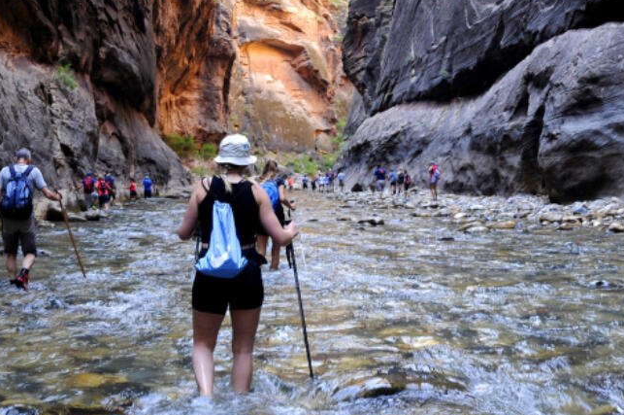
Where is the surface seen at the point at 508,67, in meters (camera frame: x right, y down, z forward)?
(6.91, -4.96, 20.37)

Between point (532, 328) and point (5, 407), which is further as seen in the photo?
point (532, 328)

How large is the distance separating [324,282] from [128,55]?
66.6 feet

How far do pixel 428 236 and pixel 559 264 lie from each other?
3.73m

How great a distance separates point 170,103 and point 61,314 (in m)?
36.6

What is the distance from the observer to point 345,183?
33.3 meters

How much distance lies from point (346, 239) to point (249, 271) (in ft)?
25.6

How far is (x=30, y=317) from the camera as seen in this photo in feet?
17.6

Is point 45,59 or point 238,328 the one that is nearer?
point 238,328

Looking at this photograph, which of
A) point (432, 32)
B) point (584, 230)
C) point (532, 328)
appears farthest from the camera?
point (432, 32)

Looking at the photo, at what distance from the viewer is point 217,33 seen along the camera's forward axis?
150 ft

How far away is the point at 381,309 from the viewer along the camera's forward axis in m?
5.56

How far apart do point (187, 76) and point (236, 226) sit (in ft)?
131

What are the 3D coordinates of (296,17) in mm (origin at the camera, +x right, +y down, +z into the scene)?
(-1848, -22318, 66281)

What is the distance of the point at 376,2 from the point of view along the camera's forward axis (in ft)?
127

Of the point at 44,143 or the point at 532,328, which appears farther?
the point at 44,143

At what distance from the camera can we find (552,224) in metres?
12.3

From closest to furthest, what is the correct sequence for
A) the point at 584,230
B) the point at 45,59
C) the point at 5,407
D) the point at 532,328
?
the point at 5,407 < the point at 532,328 < the point at 584,230 < the point at 45,59

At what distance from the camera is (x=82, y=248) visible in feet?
33.2

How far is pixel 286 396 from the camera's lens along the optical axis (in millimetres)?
3572

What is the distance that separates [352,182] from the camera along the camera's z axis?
31.9 metres

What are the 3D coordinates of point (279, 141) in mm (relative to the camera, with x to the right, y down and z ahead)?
(-3649, -7304, 63322)

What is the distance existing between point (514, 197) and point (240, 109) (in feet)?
150
